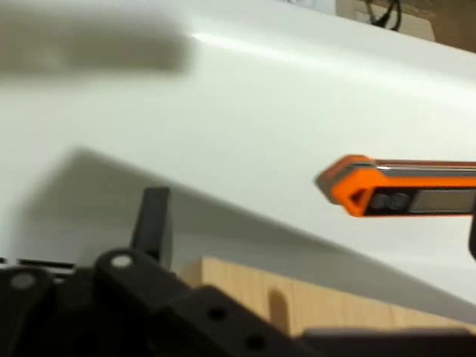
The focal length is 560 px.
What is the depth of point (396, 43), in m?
0.335
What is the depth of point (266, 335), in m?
0.087
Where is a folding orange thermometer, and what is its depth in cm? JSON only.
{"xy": [377, 186], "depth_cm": 35.3}
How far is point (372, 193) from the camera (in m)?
0.356
